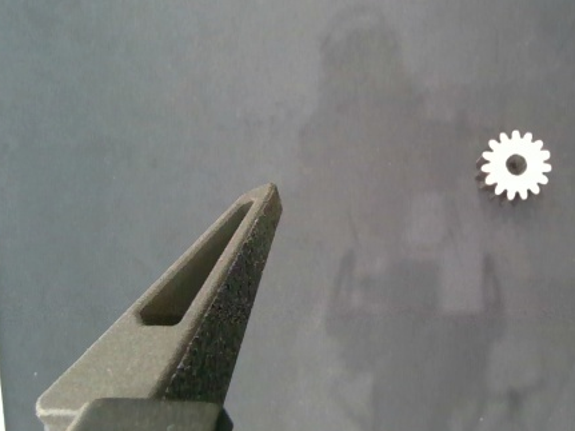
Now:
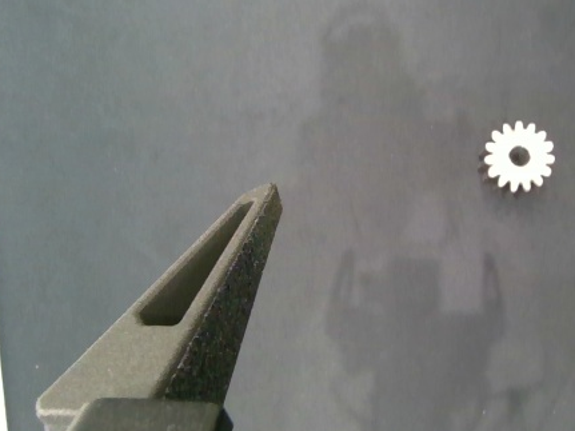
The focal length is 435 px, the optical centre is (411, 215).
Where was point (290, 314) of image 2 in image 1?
[288, 321]
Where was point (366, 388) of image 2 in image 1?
[364, 395]
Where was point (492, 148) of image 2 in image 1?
[490, 157]
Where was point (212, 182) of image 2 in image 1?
[211, 189]
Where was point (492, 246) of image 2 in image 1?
[490, 253]
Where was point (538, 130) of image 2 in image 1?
[534, 139]
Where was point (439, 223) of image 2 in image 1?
[437, 230]
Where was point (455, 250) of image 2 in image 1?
[453, 257]
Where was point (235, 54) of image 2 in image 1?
[234, 61]
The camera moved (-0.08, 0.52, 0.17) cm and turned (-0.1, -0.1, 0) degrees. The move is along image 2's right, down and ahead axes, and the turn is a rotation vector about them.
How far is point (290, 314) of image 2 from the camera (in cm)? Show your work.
Same point in image 1: (288, 321)
Lens distortion: small
Without the rotation = (288, 321) rotated by (0.1, 0.1, 0) degrees = (289, 320)
Parallax in y = 320 - 314 = 6 px, too small to triangulate
Estimated depth: about 32.9 cm
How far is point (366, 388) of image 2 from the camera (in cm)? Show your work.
Same point in image 1: (364, 395)
Lens distortion: small
Without the rotation = (364, 395) rotated by (0.1, 0.1, 0) degrees = (365, 394)
Parallax in y = 394 - 388 = 6 px, too small to triangulate
Estimated depth: about 32.6 cm
